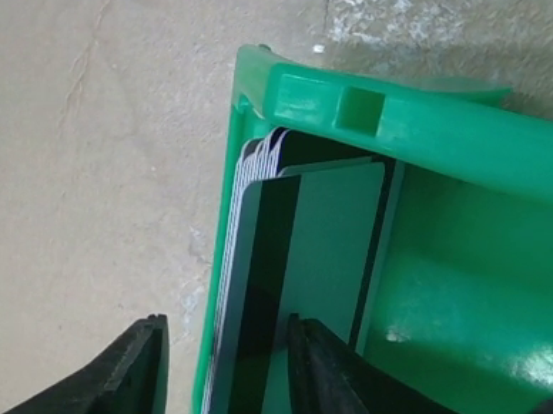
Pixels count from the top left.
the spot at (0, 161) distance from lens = 10.6 inches
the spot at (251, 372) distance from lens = 5.1 inches
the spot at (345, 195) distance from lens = 5.2 inches
